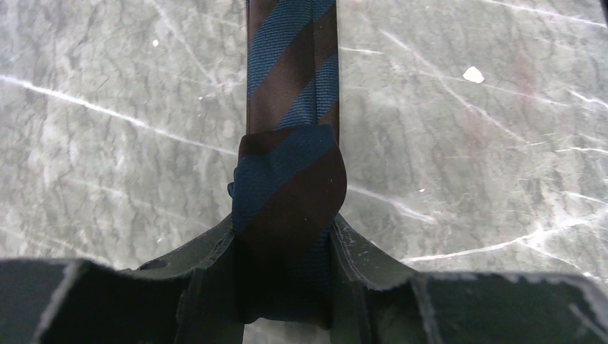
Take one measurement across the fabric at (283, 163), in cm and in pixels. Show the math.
Physical size ≈ 4.2 cm
Edges: (238, 163), (343, 163)
Size in the image = 343 - 238 = 105 px
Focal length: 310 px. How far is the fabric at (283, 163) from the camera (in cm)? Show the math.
Depth = focal length × physical size / size in the image = 310 × 4.2 / 105 = 12.4 cm
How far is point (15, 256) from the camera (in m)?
0.163
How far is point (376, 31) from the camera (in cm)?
17.3
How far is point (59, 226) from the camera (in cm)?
16.5
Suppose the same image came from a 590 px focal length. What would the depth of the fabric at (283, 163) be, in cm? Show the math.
Depth = focal length × physical size / size in the image = 590 × 4.2 / 105 = 23.6 cm
